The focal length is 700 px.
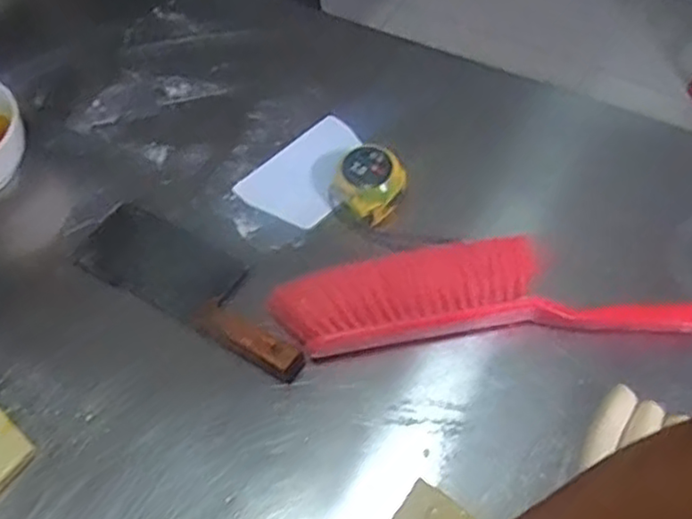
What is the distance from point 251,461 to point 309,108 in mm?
441

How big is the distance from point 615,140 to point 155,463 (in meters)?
0.61

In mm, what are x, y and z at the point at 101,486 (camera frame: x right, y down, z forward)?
(-214, 199, 611)

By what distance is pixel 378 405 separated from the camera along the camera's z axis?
63.9 centimetres

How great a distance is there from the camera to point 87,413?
0.65m

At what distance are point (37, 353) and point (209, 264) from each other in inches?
7.27

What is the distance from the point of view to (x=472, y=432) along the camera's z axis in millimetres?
615

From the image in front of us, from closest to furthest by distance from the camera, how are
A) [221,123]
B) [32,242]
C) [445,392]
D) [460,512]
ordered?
1. [460,512]
2. [445,392]
3. [32,242]
4. [221,123]

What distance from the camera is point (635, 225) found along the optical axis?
0.85 metres

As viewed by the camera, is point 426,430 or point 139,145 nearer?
point 426,430

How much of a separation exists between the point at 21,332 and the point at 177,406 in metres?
0.19

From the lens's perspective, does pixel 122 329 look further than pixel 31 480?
Yes

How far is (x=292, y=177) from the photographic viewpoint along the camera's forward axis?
782mm

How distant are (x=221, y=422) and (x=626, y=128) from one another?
556 mm

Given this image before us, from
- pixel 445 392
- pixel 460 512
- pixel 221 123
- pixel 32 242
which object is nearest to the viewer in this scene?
pixel 460 512

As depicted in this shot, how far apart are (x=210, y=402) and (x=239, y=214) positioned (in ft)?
0.71

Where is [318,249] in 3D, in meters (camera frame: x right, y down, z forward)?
(-0.028, -0.011, 0.727)

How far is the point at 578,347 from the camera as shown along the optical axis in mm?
648

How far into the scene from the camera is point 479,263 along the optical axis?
65.2 cm

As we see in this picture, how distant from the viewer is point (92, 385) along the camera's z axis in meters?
0.66

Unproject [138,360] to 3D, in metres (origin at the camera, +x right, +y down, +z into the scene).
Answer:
(-0.198, 0.097, 0.666)

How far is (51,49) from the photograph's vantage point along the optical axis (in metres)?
1.27

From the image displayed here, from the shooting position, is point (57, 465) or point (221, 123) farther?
point (221, 123)
